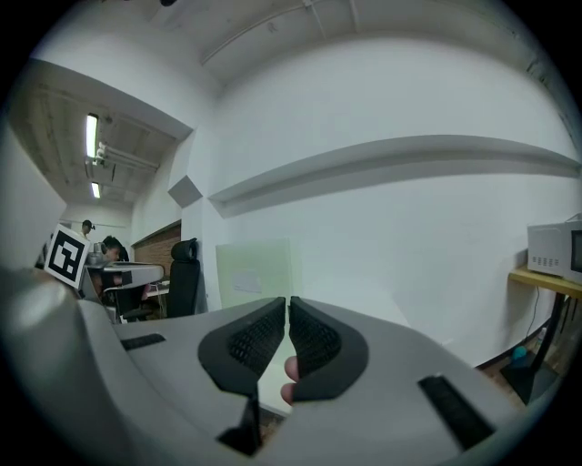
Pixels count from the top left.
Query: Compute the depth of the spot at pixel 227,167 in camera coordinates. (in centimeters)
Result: approximately 86.7 centimeters
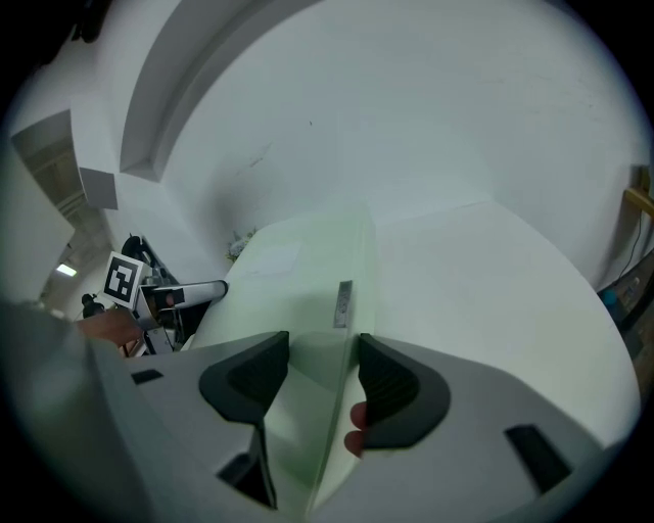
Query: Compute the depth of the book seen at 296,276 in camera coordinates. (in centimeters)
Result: approximately 15.6 centimeters
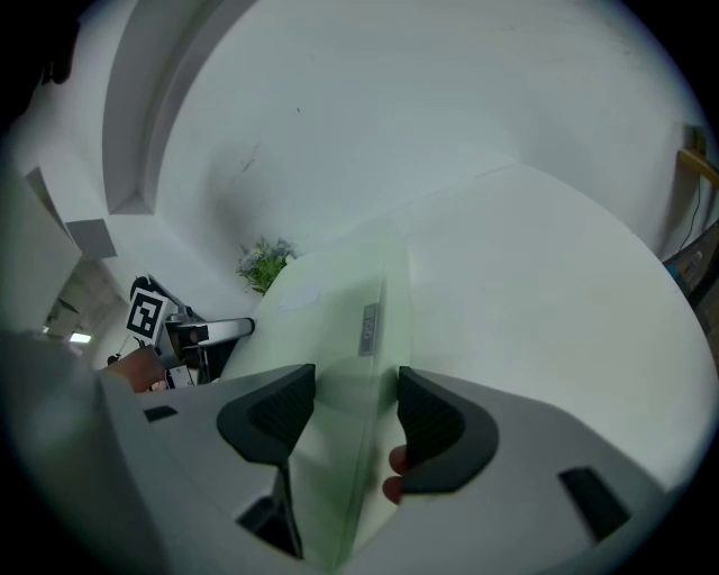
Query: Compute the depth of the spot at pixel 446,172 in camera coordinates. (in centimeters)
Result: approximately 28.2 centimeters
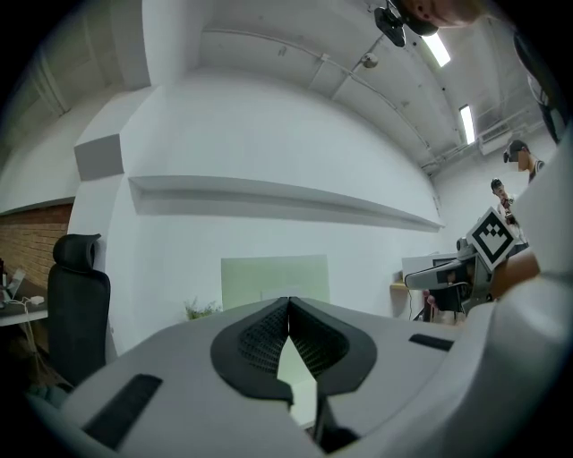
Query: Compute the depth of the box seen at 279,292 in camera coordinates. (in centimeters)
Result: approximately 25.7 centimeters
